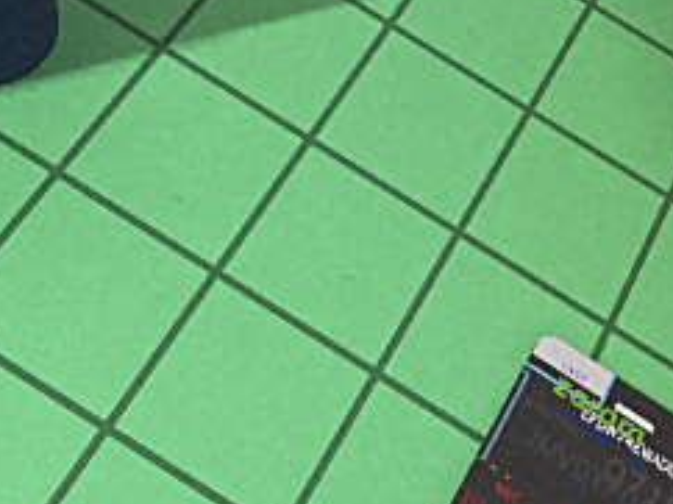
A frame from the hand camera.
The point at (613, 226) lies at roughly 17 cm from the camera.
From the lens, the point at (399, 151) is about 17 cm away.
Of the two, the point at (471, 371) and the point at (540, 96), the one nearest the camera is the point at (471, 371).
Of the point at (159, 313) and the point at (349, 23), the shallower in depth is the point at (159, 313).
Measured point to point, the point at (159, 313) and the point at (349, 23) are 7 cm apart.
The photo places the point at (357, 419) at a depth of 15 cm.
